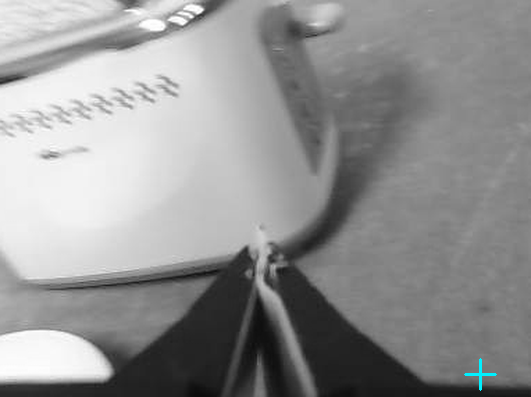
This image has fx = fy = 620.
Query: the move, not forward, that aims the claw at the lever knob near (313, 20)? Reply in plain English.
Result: About 3.4cm right and 0.1cm up.
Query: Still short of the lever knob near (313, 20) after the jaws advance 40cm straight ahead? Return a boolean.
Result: False
